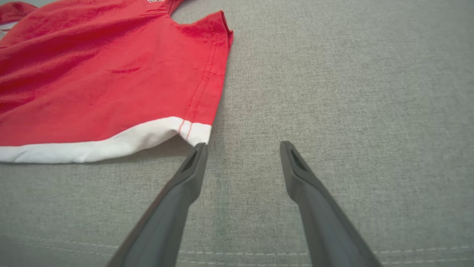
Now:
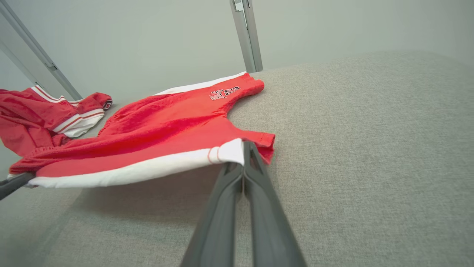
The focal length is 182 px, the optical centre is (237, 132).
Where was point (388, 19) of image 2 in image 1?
out of view
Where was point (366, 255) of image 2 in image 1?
[339, 130]
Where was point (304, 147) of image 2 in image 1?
[276, 35]
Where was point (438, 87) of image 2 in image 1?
out of view
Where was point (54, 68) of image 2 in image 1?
out of view
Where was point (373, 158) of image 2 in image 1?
[353, 42]
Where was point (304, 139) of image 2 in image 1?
[276, 28]
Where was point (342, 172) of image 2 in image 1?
[318, 56]
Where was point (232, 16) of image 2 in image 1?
out of view
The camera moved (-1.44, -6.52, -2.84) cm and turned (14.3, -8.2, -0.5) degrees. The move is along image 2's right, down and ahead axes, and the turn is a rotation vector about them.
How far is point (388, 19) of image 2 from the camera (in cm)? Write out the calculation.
Match in image 1: out of view, so can't triangulate
Depth ≈ 55.6 cm
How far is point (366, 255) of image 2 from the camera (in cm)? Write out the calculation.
Match in image 1: (339, 130)
Lens distortion: small
Without the rotation = (339, 130) rotated by (-14.3, 8.2, 0.5) degrees = (380, 180)
Disparity in y = 180 - 255 = -75 px
Pixels from centre = 180 - 132 = 48 px
Depth = (focal length · move down - pixels from centre · move ahead) / disparity = (182 · (-6.52) - 48 · (-2.84)) / (-75) = (-1186.64 - (-136.32)) / (-75) = -1050.32 / (-75) = 14.0 cm
